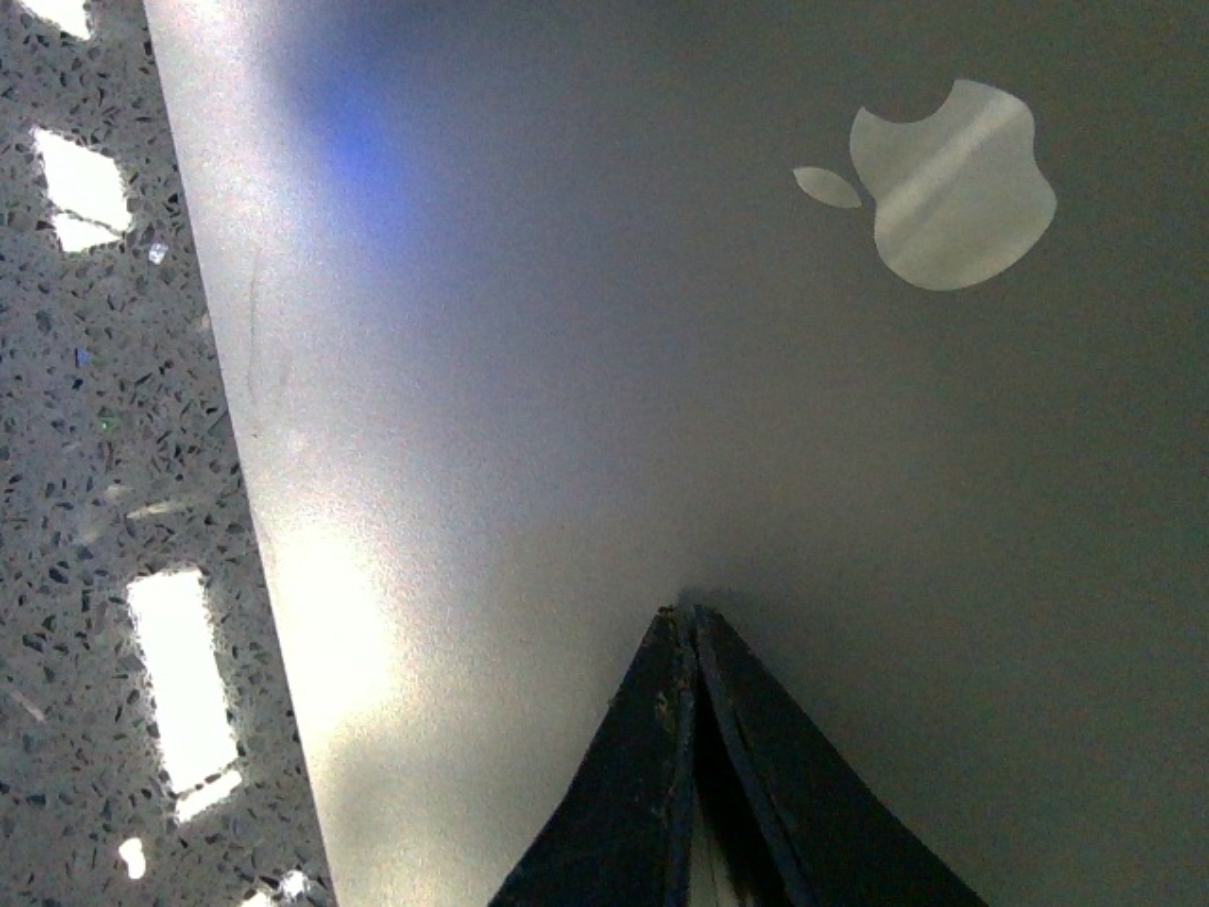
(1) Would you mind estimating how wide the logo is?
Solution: 2.5 cm wide.
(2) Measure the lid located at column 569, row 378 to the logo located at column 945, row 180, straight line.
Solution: Around 6.2 cm.
